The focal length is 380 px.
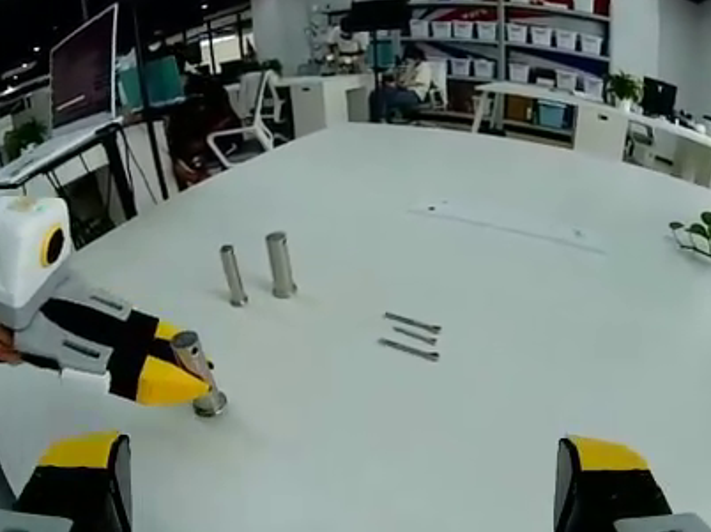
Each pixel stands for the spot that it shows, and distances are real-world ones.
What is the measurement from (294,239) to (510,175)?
1.469 ft

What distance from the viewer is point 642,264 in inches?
15.35

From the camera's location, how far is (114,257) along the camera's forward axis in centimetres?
47.0

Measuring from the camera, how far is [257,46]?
18.460 feet

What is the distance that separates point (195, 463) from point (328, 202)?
0.44 metres

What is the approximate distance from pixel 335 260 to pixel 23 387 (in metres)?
0.38

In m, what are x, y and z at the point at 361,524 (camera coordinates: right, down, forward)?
(0.007, 0.147, 0.177)

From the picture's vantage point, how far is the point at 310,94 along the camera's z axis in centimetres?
337.9

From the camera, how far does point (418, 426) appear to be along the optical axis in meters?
0.24

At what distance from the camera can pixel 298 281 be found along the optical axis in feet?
1.29

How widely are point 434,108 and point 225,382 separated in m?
4.75

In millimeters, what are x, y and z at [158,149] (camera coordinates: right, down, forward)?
(-1054, -644, 1755)

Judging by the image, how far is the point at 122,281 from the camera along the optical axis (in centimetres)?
40.9

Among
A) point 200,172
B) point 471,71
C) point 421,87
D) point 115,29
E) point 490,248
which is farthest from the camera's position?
point 471,71

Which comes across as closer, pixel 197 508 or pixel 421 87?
pixel 197 508

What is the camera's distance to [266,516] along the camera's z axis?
180mm

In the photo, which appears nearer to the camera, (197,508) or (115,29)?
(197,508)

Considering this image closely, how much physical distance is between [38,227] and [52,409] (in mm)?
200

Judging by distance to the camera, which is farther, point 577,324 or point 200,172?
point 200,172

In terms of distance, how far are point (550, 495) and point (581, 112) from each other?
2856 millimetres

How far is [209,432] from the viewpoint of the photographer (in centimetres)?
23.3

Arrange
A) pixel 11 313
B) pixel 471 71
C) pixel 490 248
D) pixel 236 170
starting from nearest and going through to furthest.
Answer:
pixel 11 313 < pixel 490 248 < pixel 236 170 < pixel 471 71

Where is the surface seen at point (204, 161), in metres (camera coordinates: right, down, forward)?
(-0.958, -0.678, 2.196)
